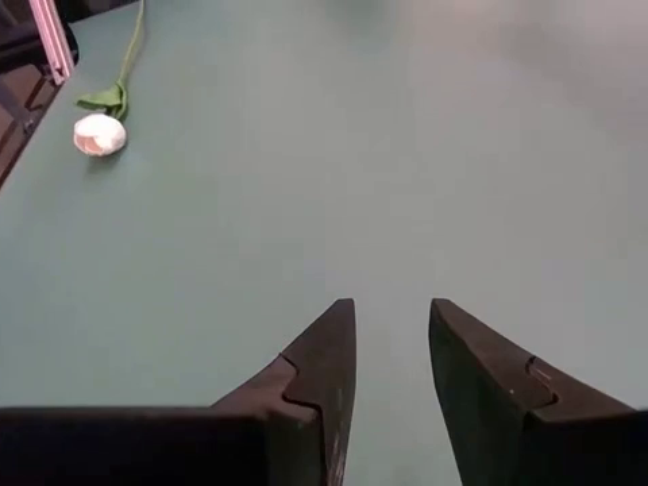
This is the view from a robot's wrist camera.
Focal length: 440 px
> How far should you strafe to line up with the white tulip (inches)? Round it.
9 inches left
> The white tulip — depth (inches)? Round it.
~14 inches
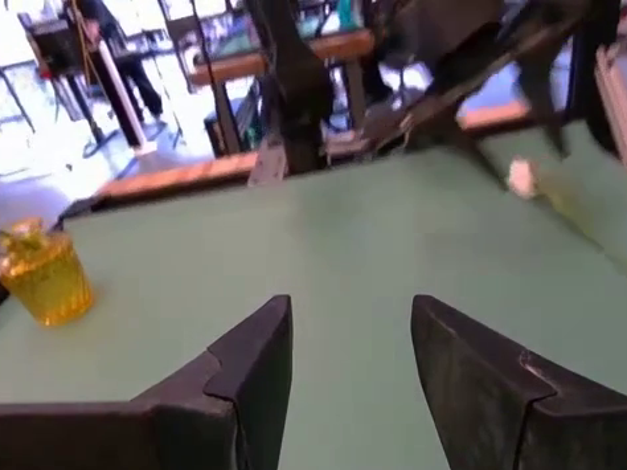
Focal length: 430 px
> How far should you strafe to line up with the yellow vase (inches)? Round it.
11 inches left
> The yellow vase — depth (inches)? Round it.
~16 inches
